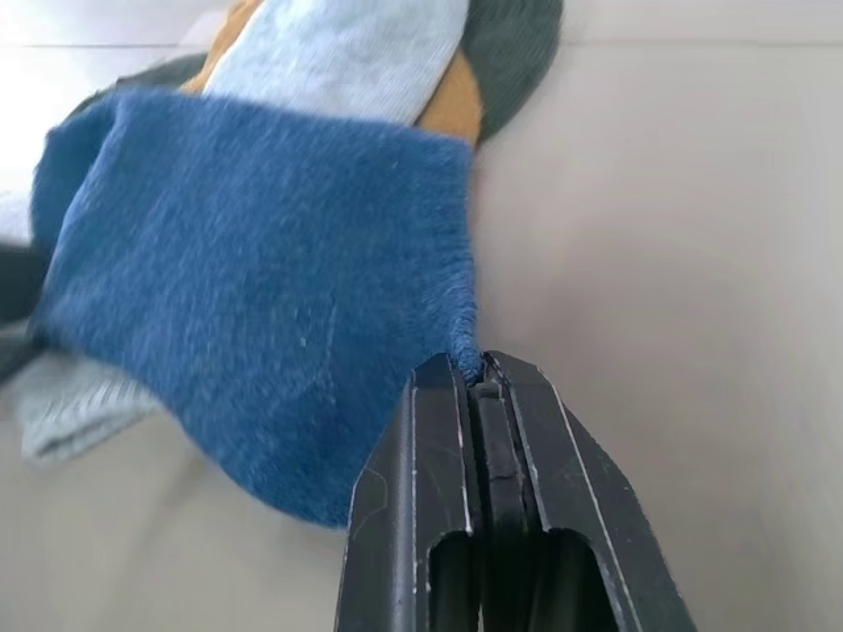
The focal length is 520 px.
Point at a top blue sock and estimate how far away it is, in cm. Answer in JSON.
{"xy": [265, 262], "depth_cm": 11.5}
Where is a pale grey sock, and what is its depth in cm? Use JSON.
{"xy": [347, 58], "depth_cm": 14.8}
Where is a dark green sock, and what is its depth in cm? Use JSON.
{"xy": [510, 40], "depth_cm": 16.0}
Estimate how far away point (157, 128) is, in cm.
13.8
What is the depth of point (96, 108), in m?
0.147
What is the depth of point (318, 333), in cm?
10.9
